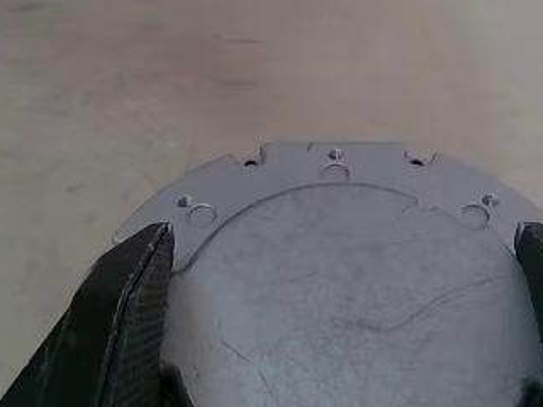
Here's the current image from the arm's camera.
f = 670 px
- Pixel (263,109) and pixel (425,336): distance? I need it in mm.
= 82
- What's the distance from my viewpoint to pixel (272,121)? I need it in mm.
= 159
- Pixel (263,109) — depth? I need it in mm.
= 161
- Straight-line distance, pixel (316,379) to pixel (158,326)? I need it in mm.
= 23
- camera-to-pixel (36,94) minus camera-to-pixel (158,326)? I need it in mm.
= 74
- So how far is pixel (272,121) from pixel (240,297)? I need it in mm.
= 69
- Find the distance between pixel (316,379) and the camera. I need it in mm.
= 91
